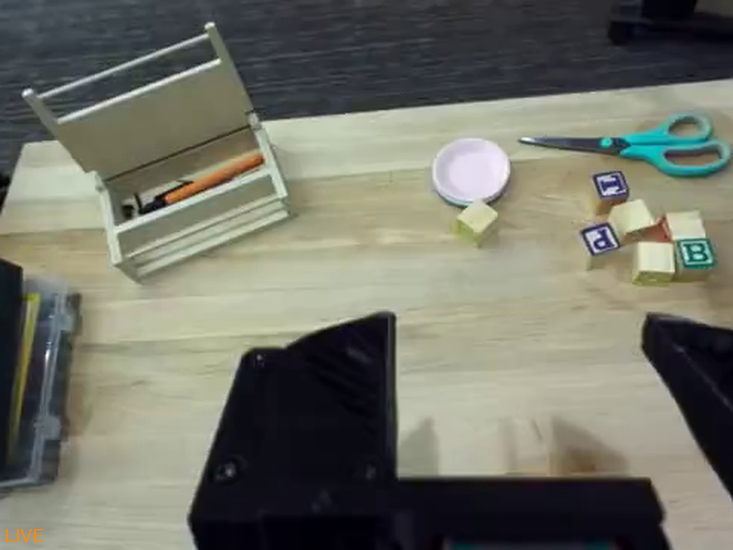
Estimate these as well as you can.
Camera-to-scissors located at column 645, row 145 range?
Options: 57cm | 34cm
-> 57cm
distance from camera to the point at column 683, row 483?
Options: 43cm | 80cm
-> 43cm
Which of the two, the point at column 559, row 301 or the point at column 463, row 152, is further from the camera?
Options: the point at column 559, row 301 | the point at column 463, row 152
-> the point at column 463, row 152
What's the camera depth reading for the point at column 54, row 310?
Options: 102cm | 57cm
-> 57cm
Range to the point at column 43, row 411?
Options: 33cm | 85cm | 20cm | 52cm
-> 52cm
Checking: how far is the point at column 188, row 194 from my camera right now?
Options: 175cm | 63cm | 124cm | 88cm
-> 63cm
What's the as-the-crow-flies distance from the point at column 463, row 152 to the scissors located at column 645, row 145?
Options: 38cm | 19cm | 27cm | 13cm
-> 19cm
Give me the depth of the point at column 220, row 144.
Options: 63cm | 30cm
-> 63cm
